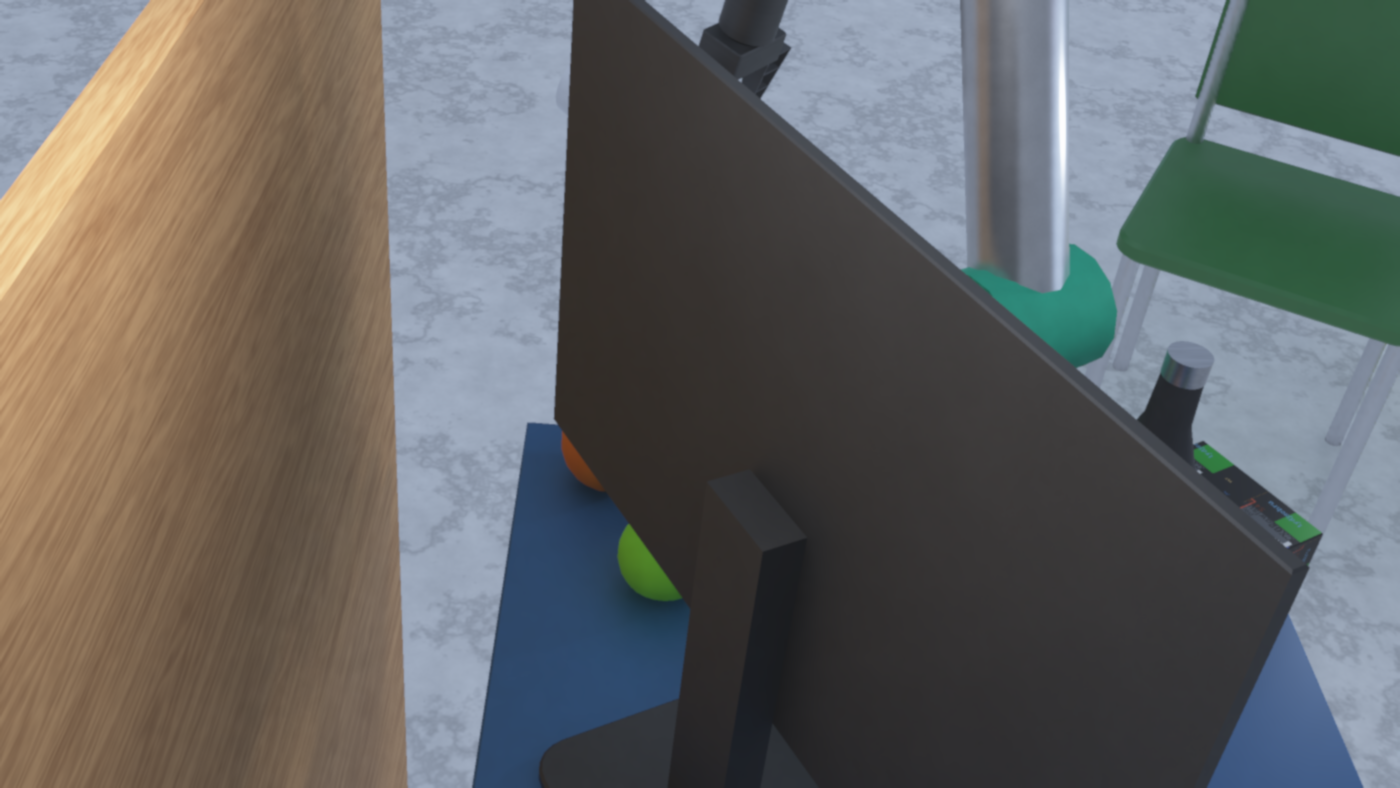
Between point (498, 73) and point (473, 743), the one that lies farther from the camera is point (498, 73).
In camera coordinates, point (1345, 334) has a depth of 9.5 ft.
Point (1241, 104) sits 7.8 ft from the camera.
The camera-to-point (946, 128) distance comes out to 11.2 ft.
